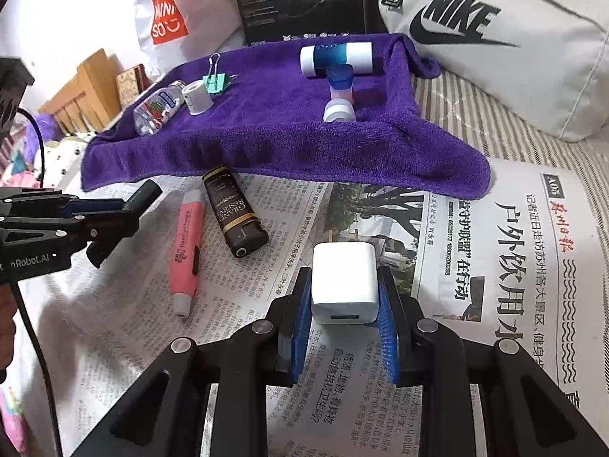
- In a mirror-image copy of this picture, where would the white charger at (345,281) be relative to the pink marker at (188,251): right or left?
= left
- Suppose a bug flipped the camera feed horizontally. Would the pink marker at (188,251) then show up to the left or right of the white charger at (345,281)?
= right
